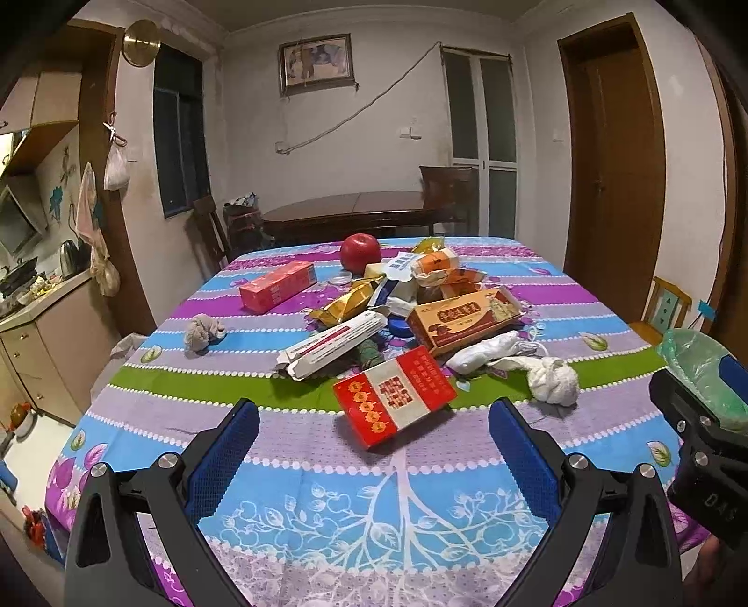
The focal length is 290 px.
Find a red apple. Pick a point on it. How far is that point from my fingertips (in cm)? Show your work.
Where the fingertips would meet: at (373, 393), depth: about 13.1 cm
Red apple: at (360, 251), depth: about 51.0 cm
Forward = object depth - fingertip depth = 51.0 - 13.1 = 37.9 cm
Right of the fingertips: about -2.3 cm
Down from the fingertips: about -15.5 cm
Distance = sqrt(forward^2 + right^2 + down^2) = sqrt(37.9^2 + (-2.3)^2 + (-15.5)^2) = 41.0 cm
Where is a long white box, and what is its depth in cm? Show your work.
Location: (334, 344)
Opposite edges: (285, 369), (386, 318)
Span in the image = sqrt((386 - 285)^2 + (369 - 318)^2) = 113 px
Actual span: about 12.2 cm
Distance = focal length * actual span / span in the image = 290 * 12.2 / 113 = 31.3 cm
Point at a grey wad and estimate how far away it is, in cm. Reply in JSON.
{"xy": [202, 329], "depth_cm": 33.7}
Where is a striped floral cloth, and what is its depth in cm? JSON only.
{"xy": [374, 504], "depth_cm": 17.0}
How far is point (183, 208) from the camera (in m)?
1.503
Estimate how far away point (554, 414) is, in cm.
21.8
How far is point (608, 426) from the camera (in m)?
0.189
